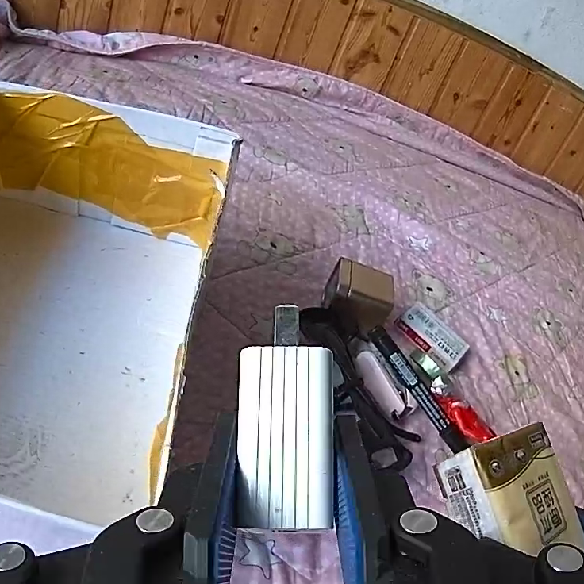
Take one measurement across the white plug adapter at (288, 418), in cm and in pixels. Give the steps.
True size ≈ 2.1 cm
Edge pixels: (237, 418), (333, 418)
Apparent size = 333 − 237 = 96 px
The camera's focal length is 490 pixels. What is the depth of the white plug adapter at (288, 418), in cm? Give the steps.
Distance from the camera = focal length × true size / apparent size = 490 × 2.1 / 96 = 10.7 cm
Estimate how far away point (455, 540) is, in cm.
7.2
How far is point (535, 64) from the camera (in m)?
0.69
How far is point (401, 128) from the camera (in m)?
0.77
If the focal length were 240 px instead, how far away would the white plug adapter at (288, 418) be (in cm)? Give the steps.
Distance from the camera = focal length × true size / apparent size = 240 × 2.1 / 96 = 5.2 cm
